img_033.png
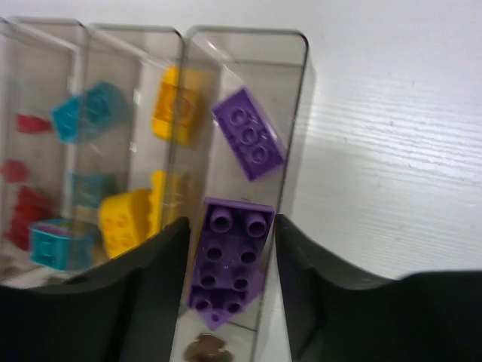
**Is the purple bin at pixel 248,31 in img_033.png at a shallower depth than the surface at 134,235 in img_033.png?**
yep

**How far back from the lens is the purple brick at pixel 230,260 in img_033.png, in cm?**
The purple brick at pixel 230,260 in img_033.png sits 15.4 cm from the camera.

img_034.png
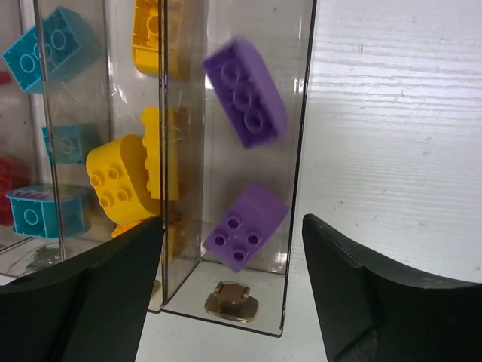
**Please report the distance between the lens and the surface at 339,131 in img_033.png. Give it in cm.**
Measured from the camera, the surface at 339,131 in img_033.png is 21.8 cm away.

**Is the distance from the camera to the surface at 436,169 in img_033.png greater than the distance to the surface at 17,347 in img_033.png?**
yep

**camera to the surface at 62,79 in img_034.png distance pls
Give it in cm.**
The distance from the camera to the surface at 62,79 in img_034.png is 18.7 cm.

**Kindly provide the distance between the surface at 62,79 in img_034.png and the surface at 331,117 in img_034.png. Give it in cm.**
The actual distance between the surface at 62,79 in img_034.png and the surface at 331,117 in img_034.png is close to 17.7 cm.

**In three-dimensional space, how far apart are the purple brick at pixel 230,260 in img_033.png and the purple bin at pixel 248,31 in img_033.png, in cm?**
The distance of the purple brick at pixel 230,260 in img_033.png from the purple bin at pixel 248,31 in img_033.png is about 13.1 cm.

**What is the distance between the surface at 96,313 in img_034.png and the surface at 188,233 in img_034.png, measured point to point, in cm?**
A string stretched from the surface at 96,313 in img_034.png to the surface at 188,233 in img_034.png would measure 13.7 cm.

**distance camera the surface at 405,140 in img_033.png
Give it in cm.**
The distance from the camera to the surface at 405,140 in img_033.png is 20.6 cm.

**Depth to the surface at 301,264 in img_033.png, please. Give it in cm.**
Seen from the camera, the surface at 301,264 in img_033.png lies at a depth of 8.5 cm.

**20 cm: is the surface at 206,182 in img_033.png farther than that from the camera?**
yep

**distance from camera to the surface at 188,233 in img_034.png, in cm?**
In camera coordinates, the surface at 188,233 in img_034.png has a depth of 22.0 cm.

